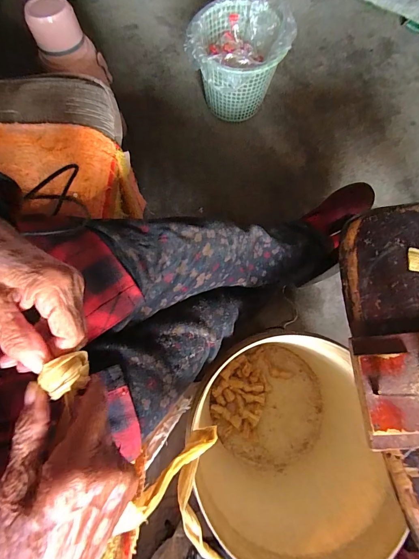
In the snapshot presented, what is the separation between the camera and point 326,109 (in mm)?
956

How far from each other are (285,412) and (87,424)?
660mm

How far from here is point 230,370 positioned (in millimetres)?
758

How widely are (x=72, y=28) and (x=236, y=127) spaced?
1.698 ft

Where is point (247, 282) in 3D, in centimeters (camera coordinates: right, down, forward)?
(6.3, -0.1, 52.1)

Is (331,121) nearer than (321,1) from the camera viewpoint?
Yes

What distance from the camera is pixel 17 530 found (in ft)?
0.625

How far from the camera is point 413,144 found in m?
0.931

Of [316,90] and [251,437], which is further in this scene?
[316,90]

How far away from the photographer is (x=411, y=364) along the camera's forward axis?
372 millimetres

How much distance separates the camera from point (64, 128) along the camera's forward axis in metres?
0.454

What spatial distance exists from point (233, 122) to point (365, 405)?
874 millimetres

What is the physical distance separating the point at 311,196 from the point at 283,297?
1.048 ft

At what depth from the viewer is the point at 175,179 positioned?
3.016 feet

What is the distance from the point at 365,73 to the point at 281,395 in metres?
1.073

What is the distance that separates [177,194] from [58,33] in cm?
46.2

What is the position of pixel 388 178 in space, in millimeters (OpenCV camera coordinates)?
(541, -312, 911)

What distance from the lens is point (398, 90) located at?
0.985 m

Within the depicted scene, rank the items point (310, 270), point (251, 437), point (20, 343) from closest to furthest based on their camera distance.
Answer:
point (20, 343) → point (310, 270) → point (251, 437)

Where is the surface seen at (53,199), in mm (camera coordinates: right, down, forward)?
(-230, -121, 449)

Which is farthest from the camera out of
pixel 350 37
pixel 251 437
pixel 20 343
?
pixel 350 37

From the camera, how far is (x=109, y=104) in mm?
519

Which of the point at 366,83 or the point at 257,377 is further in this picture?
the point at 366,83
